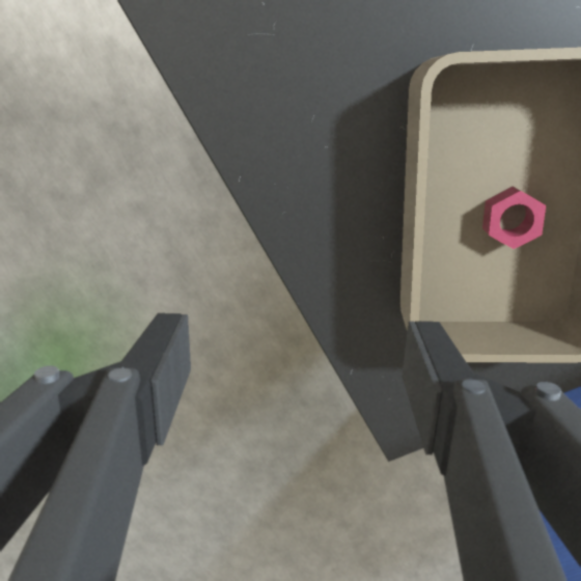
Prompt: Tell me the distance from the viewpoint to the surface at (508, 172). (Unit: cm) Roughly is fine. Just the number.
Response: 42

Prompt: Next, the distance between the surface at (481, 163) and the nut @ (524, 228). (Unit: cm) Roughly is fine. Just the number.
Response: 6

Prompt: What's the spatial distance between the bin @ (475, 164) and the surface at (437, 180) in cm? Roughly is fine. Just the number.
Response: 3

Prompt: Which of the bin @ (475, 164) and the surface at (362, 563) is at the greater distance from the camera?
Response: surface at (362, 563)

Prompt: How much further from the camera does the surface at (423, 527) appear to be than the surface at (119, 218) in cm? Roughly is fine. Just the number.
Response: 26

